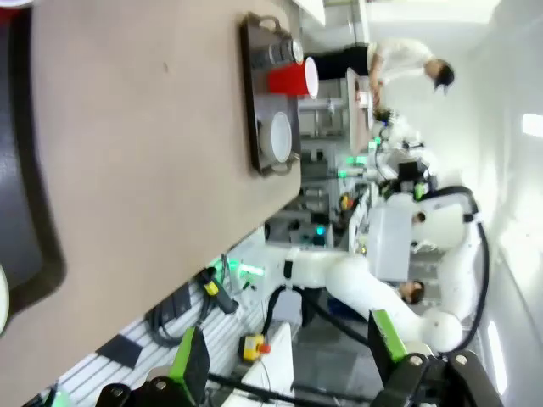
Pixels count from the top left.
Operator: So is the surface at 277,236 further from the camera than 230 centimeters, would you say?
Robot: yes
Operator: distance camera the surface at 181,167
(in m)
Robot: About 0.486 meters.
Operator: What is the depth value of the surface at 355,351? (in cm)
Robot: Estimated at 347.2 centimeters.
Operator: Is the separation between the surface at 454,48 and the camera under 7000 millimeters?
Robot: yes
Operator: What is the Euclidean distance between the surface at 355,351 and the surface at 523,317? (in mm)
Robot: 2065 millimeters or so.
